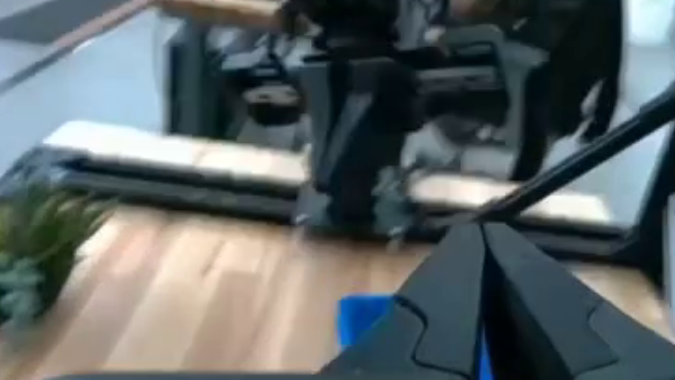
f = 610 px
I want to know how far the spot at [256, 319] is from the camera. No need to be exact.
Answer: ~58cm
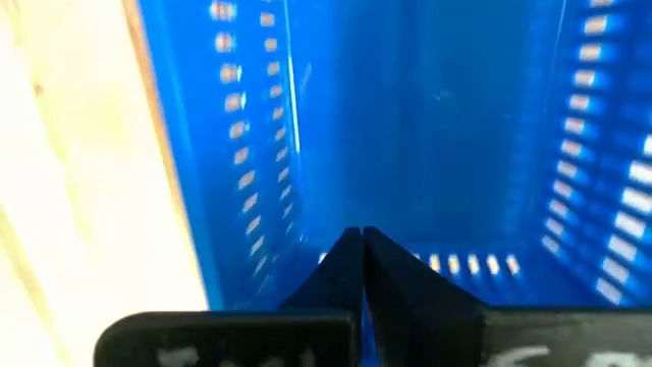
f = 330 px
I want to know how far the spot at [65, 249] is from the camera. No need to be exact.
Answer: ~17cm
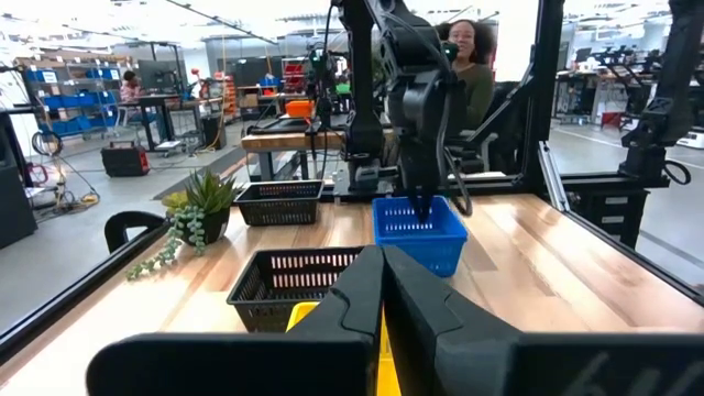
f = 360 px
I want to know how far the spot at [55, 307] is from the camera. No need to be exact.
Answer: ~42cm
